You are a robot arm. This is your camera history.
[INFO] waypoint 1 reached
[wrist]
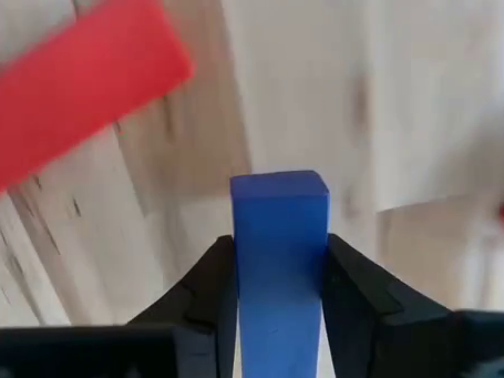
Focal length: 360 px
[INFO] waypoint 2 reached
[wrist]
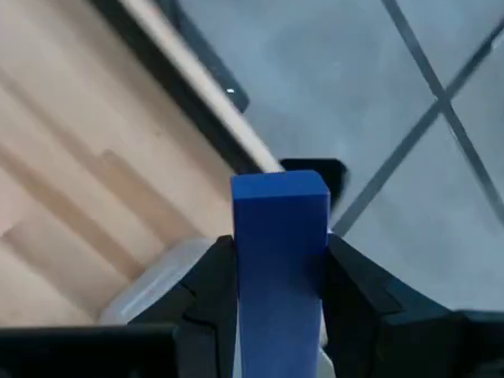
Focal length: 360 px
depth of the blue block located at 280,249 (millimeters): 96
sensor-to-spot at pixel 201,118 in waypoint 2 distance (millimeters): 349
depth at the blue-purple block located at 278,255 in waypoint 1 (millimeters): 95
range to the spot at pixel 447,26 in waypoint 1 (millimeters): 118
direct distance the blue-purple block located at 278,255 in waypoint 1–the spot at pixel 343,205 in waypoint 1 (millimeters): 54
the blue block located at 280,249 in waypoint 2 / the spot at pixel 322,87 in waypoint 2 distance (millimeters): 1506
